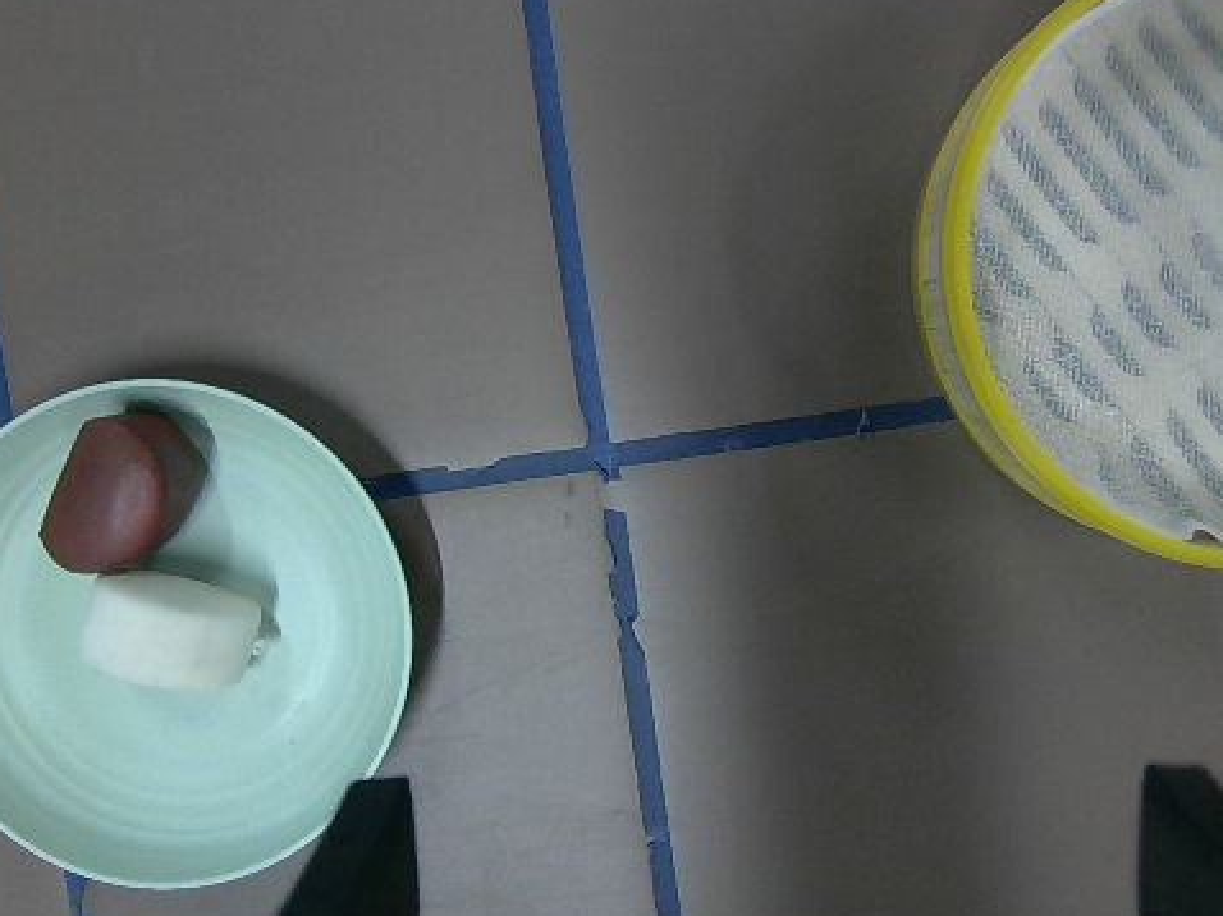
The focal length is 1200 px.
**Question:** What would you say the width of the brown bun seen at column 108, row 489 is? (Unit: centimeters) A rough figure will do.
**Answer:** 5

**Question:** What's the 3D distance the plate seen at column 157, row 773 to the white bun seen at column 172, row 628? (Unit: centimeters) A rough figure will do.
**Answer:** 8

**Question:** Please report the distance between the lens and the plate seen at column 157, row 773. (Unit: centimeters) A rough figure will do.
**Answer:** 50

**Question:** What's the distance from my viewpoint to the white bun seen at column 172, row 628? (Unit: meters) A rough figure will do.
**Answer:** 0.46

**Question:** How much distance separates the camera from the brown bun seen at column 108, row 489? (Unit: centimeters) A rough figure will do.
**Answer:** 46

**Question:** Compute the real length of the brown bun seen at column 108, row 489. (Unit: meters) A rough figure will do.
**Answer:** 0.07

